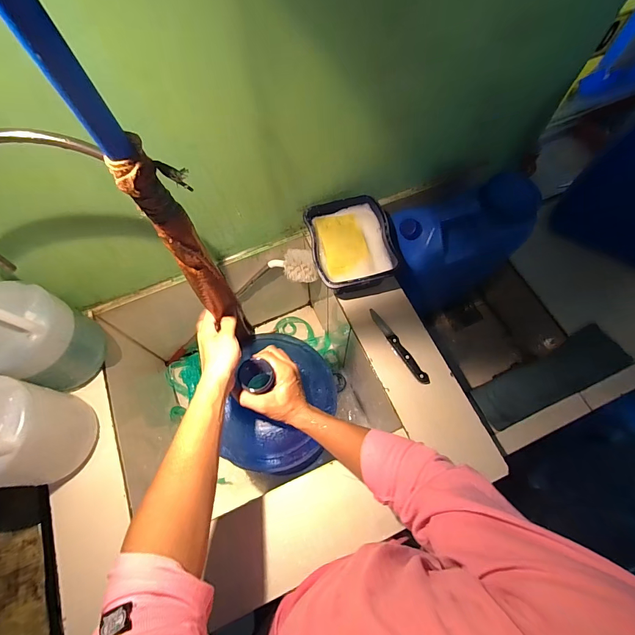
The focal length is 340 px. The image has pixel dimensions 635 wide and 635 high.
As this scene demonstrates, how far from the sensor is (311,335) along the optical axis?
1.096 meters

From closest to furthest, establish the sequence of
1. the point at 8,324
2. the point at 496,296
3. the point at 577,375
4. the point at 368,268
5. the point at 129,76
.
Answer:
the point at 129,76, the point at 8,324, the point at 368,268, the point at 577,375, the point at 496,296

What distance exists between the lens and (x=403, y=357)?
676 mm

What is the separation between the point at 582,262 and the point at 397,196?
0.773m

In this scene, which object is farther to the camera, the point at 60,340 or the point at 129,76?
the point at 60,340

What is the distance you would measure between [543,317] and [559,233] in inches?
16.80

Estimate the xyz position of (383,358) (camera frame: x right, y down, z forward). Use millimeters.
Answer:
(131, 81, 680)

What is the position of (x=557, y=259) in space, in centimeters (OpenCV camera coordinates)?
(83.7, -20.2, 120.2)

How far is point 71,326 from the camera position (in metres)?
0.586

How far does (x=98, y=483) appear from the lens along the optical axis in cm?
60.7

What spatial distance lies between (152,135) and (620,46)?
1.320 metres

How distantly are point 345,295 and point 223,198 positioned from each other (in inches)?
12.18

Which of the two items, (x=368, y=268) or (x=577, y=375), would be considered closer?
(x=368, y=268)

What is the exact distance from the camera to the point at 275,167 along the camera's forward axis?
63.2cm

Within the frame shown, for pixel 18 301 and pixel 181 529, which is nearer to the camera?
pixel 181 529

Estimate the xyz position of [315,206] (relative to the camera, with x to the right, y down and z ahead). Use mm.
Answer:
(-5, -235, 728)

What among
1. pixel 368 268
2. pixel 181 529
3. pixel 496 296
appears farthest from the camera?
pixel 496 296

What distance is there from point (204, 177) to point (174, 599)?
0.563m

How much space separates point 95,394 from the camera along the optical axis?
67.1 cm

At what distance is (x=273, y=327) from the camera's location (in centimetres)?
112.9

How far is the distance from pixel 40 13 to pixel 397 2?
1.771 ft

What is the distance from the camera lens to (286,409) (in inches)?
20.56

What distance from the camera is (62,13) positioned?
1.135ft
